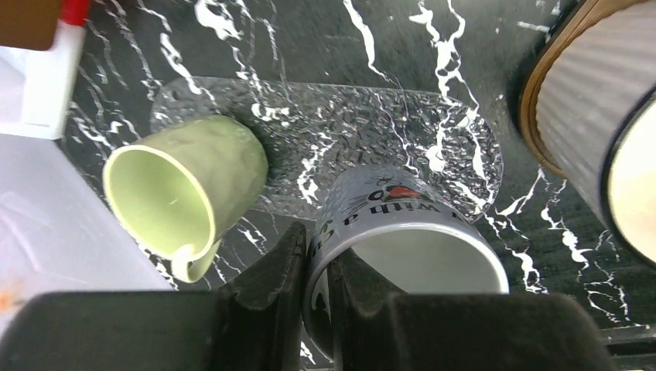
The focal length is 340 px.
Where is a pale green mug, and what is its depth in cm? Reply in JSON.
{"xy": [203, 183], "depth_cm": 20.2}
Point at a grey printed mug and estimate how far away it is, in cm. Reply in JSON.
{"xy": [386, 218], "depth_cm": 10.3}
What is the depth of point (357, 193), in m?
0.128
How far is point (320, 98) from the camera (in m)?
0.248
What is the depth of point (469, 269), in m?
0.124
